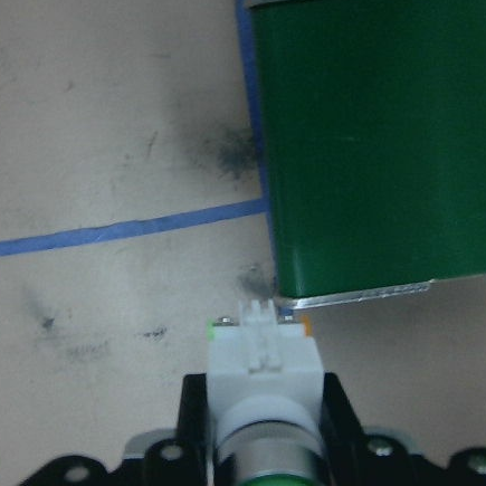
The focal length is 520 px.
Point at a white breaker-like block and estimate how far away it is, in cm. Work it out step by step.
Position in the image: (266, 373)
Edge pixels: (207, 376), (320, 364)
Apparent span = √((320 − 207)² + (376 − 364)²) = 114 px
Actual span ≈ 2.9 cm
Distance from the camera = focal length × actual span ÷ apparent span = 520 × 2.9 ÷ 114 = 13.2 cm
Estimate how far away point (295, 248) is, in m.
0.274
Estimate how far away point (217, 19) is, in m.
0.315
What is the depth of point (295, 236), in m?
0.272
